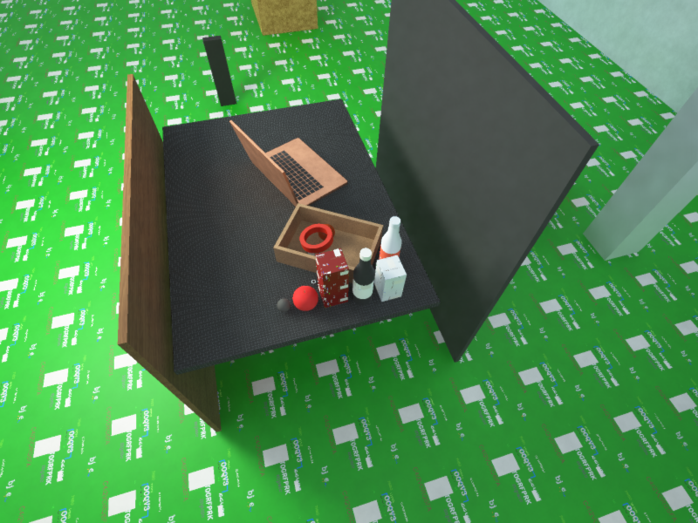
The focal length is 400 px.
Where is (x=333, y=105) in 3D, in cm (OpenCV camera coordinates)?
(-6.9, -70.2, 180.4)

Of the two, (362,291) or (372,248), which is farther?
(372,248)

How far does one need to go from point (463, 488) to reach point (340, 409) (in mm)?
544

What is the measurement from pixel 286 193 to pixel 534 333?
4.287 feet

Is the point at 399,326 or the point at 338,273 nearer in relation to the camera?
the point at 338,273

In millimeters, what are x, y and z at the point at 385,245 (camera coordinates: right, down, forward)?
(106, -47, 1174)

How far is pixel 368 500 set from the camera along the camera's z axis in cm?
146.9

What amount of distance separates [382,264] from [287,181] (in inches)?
16.55

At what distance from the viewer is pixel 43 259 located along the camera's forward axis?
6.761 feet

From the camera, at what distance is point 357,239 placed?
1362mm

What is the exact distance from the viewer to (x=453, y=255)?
1544 millimetres

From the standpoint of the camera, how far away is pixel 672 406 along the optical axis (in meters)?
1.684

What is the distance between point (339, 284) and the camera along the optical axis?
1128mm

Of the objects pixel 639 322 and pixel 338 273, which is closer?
pixel 338 273

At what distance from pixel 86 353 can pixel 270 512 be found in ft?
3.496

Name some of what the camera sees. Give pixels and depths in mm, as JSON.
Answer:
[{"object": "box", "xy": [332, 277], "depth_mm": 1087}, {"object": "laptop", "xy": [297, 167], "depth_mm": 1547}, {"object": "bottle", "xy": [363, 279], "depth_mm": 1102}]

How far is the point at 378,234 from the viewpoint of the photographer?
128.2 cm

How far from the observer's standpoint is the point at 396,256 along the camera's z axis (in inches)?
46.12
